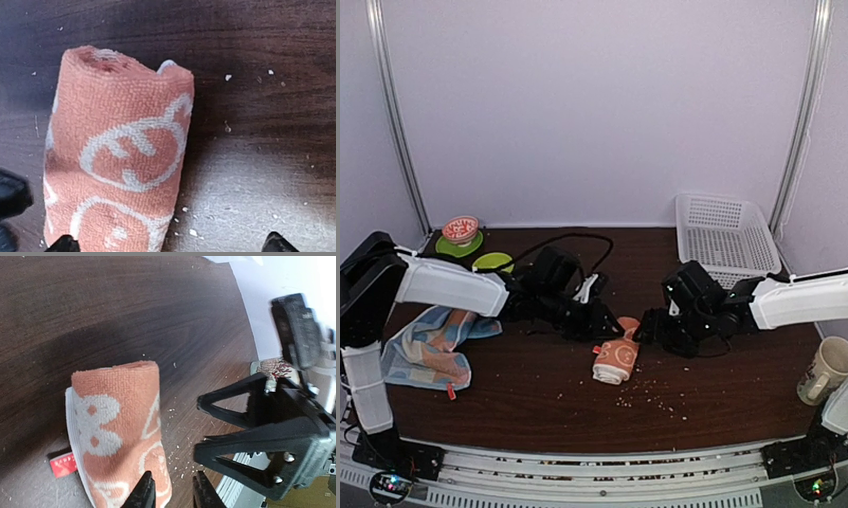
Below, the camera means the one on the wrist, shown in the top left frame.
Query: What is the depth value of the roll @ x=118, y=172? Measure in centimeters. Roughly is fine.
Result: ~12cm
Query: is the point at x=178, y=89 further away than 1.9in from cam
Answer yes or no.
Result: yes
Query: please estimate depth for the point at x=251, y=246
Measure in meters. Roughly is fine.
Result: ~0.14m
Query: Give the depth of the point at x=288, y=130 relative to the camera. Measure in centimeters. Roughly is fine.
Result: ~13cm
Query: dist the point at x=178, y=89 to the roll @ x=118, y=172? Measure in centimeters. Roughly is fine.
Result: ~4cm
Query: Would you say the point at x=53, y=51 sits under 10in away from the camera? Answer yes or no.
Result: yes
